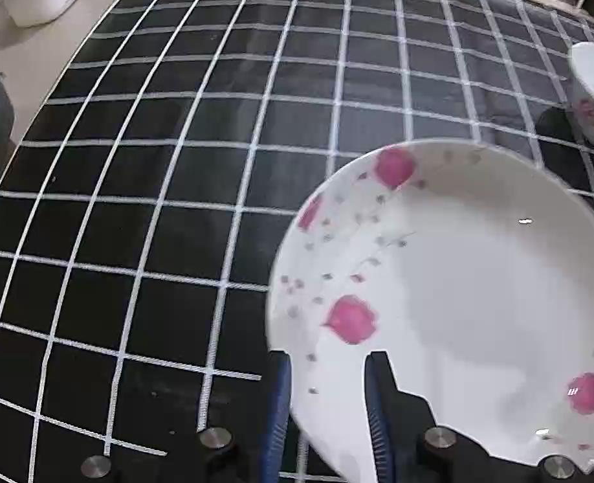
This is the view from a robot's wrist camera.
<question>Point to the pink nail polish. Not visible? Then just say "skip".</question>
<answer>skip</answer>
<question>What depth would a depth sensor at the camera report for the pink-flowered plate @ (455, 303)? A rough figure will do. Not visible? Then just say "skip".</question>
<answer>19cm</answer>
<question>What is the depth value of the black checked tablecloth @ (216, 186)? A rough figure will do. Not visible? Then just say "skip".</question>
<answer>24cm</answer>
